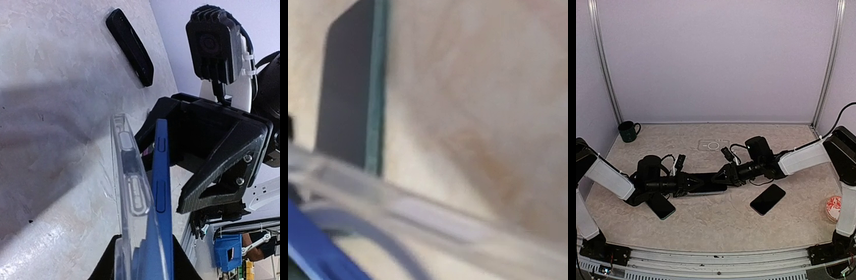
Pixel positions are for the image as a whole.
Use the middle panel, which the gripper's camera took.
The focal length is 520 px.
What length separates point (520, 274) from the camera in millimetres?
177

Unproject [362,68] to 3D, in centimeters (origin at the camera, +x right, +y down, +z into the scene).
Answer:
(-3.7, -4.1, 29.2)

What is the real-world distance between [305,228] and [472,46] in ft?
0.473

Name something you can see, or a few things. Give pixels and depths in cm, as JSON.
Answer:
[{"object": "blue phone", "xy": [329, 273], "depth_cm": 9.1}]

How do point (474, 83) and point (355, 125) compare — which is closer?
point (474, 83)

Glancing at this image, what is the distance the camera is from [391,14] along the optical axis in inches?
11.51

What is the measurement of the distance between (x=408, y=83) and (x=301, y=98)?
0.517 feet

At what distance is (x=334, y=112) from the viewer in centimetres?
31.4

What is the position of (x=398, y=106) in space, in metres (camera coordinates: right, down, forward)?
(-0.015, -0.017, 0.269)

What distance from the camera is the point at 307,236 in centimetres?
9.9

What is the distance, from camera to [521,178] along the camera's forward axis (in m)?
0.188

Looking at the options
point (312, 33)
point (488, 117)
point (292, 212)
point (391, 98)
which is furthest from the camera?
point (312, 33)

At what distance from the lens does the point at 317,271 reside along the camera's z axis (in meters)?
0.091

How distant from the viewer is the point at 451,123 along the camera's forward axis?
228mm

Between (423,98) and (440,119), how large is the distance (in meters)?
0.019

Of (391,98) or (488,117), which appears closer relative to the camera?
(488,117)

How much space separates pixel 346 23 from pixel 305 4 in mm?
124

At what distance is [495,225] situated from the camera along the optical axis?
0.633 ft
